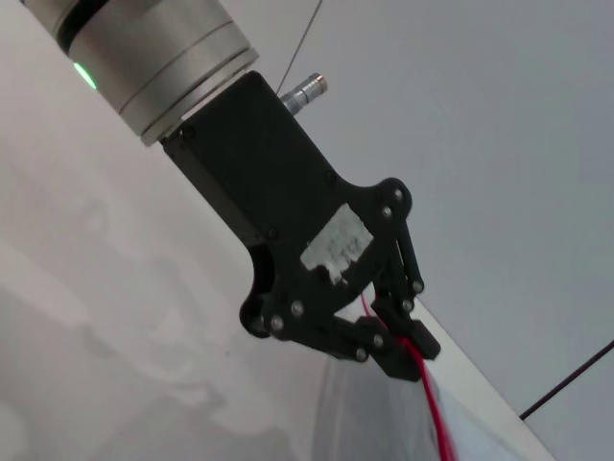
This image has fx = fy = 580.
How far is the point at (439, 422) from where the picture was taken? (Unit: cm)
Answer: approximately 44.0 centimeters
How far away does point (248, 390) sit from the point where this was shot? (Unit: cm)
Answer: approximately 38.9 centimeters
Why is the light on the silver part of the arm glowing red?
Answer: The light on the silver part is actually green, not red.
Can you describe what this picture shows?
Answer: A black robotic gripper on a silver arm is holding something thin and red in front of pale grey and white surfaces.
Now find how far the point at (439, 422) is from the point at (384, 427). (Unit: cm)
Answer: approximately 5.0 centimeters
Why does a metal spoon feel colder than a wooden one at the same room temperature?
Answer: Metal conducts heat away from your hand faster than wood does.
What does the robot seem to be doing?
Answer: It seems to be gripping and handling a thin, flexible strand, perhaps a cord or string.
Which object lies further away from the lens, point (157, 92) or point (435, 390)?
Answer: point (435, 390)
